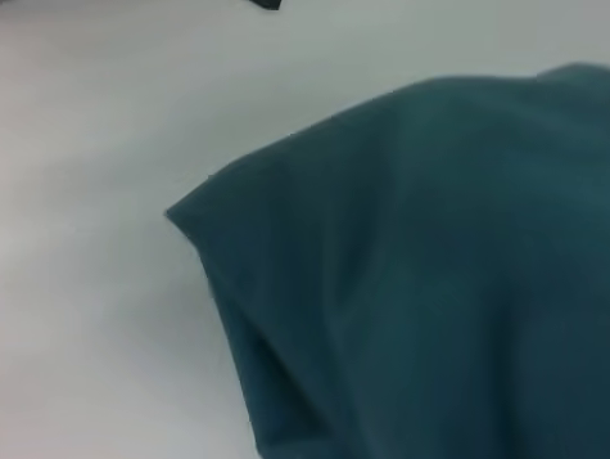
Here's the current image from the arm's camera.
Which one is more in the foreground, the point at (12, 292) or the point at (9, 166)? Reply in plain English. Checking the point at (12, 292) against the point at (9, 166), the one with less depth is the point at (12, 292).
Tell me which of the point at (154, 70) and the point at (230, 453) sits nearer to the lens. Reply in plain English. Of the point at (154, 70) and the point at (230, 453), the one in front from the camera's view is the point at (230, 453).
From the camera, how far is the point at (227, 79)? Measure in centimetres. Reply in plain English. Measured from the camera, the point at (227, 79) is 48.4 centimeters away.
For this image, determine the depth of the point at (216, 381). Measure in centimetres. Reply in plain English. Measured from the camera, the point at (216, 381) is 29.2 centimeters away.
Give an estimate of the distance between the point at (216, 381) and the point at (154, 70). Measure in centimetres. Reply in plain English. In the real scene, the point at (216, 381) and the point at (154, 70) are separated by 27.9 centimeters, point to point.
is the camera less than 10 centimeters away from the point at (134, 453)
True or false? False
